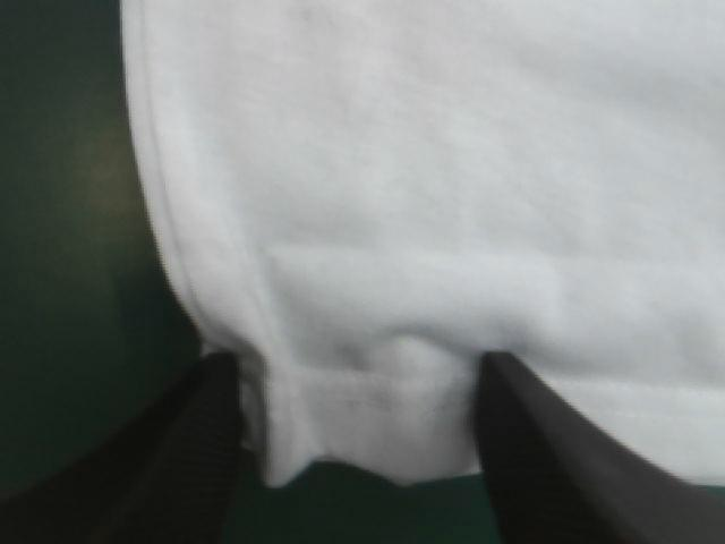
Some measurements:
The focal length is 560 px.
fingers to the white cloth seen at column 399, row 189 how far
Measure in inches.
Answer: 1.7 inches
